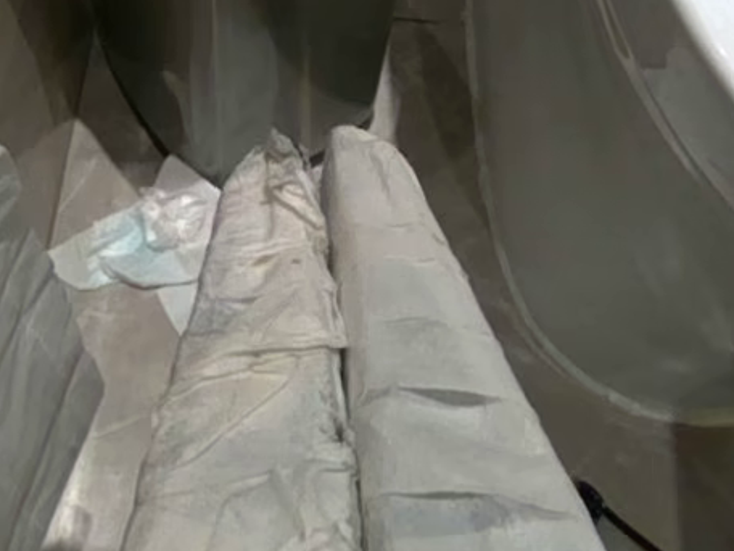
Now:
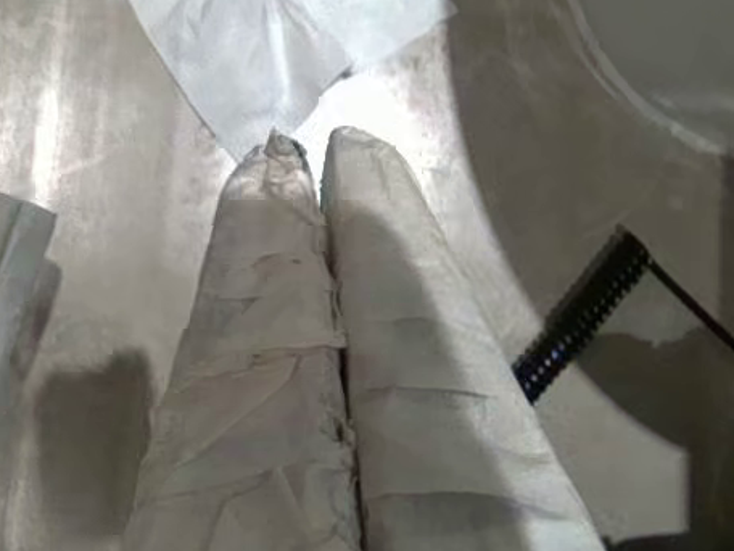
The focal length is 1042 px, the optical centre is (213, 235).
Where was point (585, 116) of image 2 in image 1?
[537, 389]
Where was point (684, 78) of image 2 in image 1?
[608, 345]
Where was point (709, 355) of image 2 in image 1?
out of view
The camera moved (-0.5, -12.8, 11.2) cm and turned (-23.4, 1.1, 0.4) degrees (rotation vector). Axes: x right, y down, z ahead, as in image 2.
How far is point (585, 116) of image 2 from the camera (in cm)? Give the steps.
Match in image 1: (537, 389)
Lens distortion: small
Corrected for the turn = (537, 389) rotated by (23.4, -1.1, -0.4) degrees = (522, -46)
Disparity in y = -46 - 116 = -162 px
Pixels from centre = -46 - 235 = -281 px
Depth = (focal length · move down - pixels from centre · move ahead) / disparity = (1042 · (-12.8) - (-281) · 11.2) / (-162) = (-13337.6 - (-3147.2)) / (-162) = -10190.4 / (-162) = 62.9 cm
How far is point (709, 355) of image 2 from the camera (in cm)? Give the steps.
Match in image 1: out of view, so can't triangulate
Estimated depth ≈ 62.0 cm
